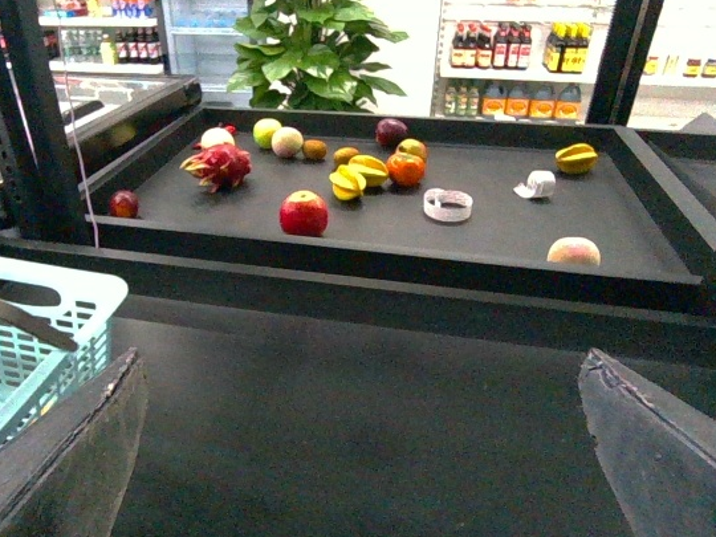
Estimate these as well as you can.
Seen in the photo, is the red apple near (302, 214) positioned left or right of the fruit tray near (656, 238)?
Answer:
Left
Is the width of the dragon fruit near (220, 165) over 200 millimetres?
Answer:
No
To get to the fruit tray near (656, 238), must the dragon fruit near (220, 165) move right or left in the picture?
Answer:
Right
